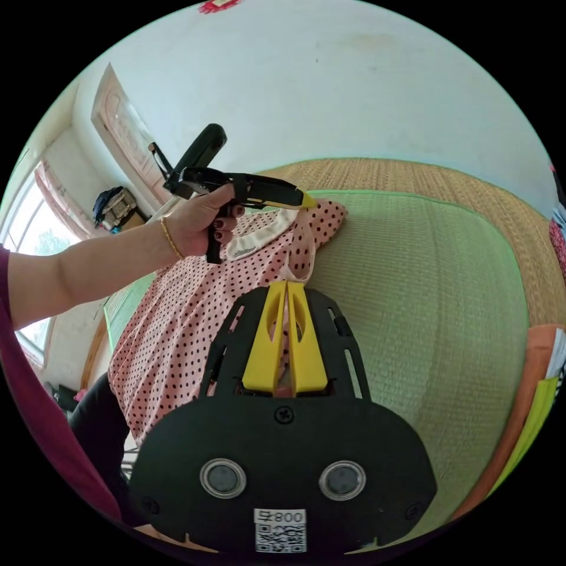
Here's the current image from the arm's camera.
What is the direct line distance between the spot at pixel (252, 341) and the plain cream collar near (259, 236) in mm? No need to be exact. approximately 362mm
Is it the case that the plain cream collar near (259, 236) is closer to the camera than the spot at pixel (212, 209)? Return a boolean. false
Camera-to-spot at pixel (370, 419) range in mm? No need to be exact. approximately 41mm
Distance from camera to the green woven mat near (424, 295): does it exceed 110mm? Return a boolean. true
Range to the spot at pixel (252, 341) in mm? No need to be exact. approximately 75mm
